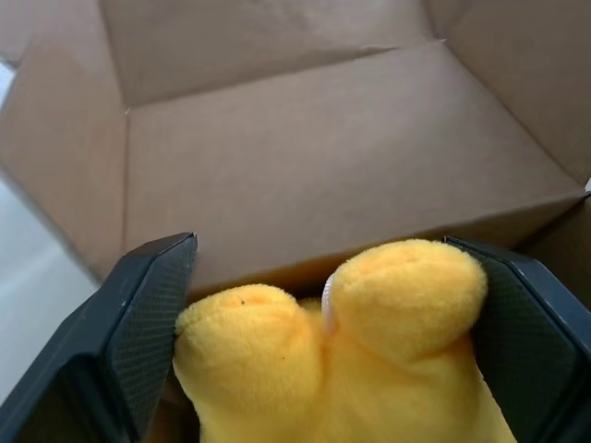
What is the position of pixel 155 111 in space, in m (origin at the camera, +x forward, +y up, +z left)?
(0.160, 0.050, 0.062)

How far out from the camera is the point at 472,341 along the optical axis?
3.22 inches

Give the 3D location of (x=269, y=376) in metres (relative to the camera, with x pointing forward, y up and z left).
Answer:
(0.077, -0.033, 0.006)

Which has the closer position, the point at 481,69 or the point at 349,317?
the point at 349,317

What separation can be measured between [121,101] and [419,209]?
0.135m

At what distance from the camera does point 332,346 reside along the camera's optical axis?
8.6 centimetres

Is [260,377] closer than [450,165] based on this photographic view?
Yes

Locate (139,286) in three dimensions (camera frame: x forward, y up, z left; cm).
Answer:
(6.6, -1.2, 2.8)

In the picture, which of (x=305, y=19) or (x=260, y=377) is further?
(x=305, y=19)

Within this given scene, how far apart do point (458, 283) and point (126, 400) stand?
66 millimetres

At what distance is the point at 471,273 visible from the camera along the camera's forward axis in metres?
0.077

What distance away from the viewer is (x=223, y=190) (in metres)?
0.124

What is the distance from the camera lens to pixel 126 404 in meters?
0.060

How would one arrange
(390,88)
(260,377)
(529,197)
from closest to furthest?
1. (260,377)
2. (529,197)
3. (390,88)

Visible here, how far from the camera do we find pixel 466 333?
0.081 meters

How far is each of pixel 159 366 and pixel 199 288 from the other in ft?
0.093

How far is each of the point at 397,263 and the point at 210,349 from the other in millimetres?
43

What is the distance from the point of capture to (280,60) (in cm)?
17.3

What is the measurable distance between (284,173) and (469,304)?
74 millimetres

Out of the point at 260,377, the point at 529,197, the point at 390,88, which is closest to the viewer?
the point at 260,377

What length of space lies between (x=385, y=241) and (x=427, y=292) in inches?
1.15

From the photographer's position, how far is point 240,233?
0.361 ft

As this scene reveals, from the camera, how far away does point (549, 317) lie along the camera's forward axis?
0.062m
